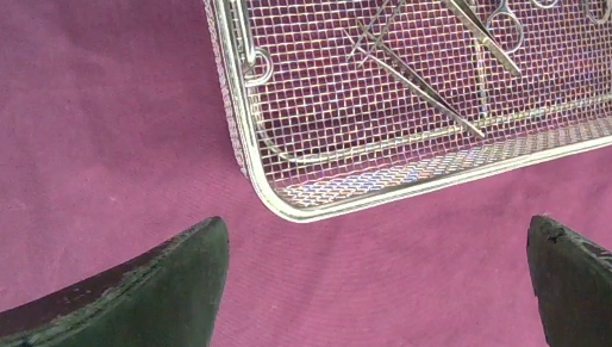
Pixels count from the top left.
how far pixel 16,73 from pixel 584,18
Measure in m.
about 0.363 m
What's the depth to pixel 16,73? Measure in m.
about 0.260 m
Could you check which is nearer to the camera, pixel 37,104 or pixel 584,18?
pixel 37,104
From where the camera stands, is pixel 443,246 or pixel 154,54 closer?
pixel 154,54
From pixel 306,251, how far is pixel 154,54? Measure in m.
about 0.138 m
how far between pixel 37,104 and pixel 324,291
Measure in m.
about 0.182 m
